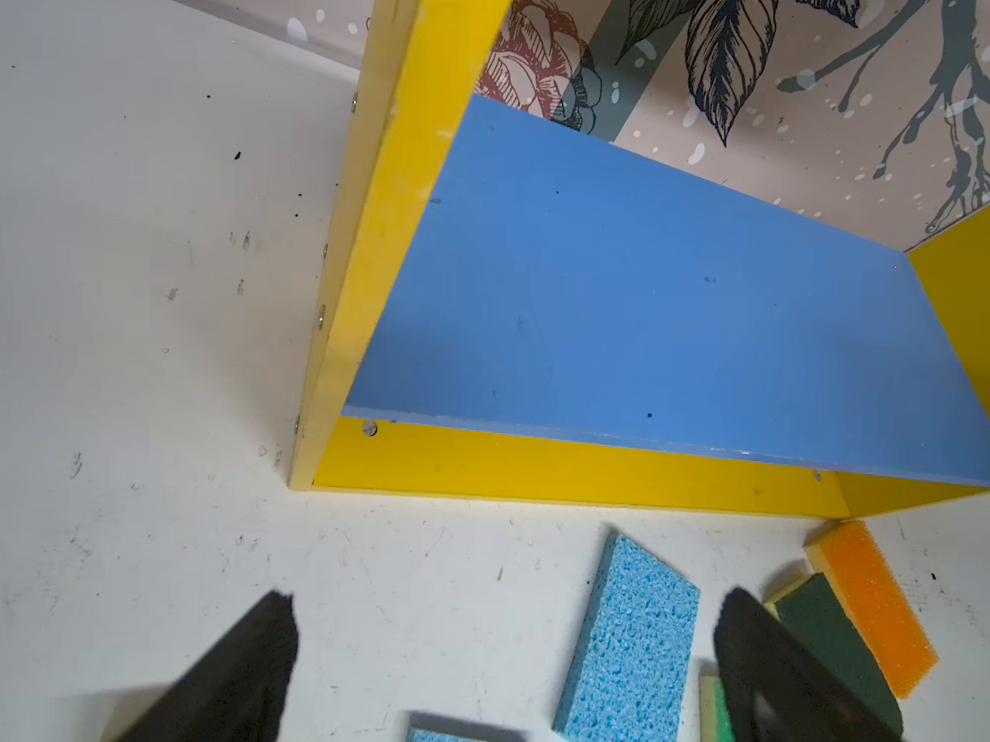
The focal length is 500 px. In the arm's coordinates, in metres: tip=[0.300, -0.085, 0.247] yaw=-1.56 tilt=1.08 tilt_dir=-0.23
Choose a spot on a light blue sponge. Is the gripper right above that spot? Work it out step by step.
Light blue sponge: at (617, 715)
Where the gripper would land: (325, 649)
Error right in the picture ~ 0.176 m
Error up in the picture ~ -0.033 m
Picture right, in the arm's axes = (cos(yaw), sin(yaw)) = (cos(-1.56), sin(-1.56)) = (0.011, -1.000)
Picture up, in the arm's axes = (-sin(yaw), cos(yaw)) = (1.000, 0.011)
Move = error right * picture right + error up * picture up = 0.176 * (0.011, -1.000) + (-0.033) * (1.000, 0.011) = (-0.031, -0.176) m
Target = tip + move = (0.300, -0.085) + (-0.031, -0.176) = (0.269, -0.261) m
Distance to move = sqrt((-0.031)**2 + (-0.176)**2) = 0.179 m
Lined up (within 0.02 m)? 0.179 >= 0.02, so no
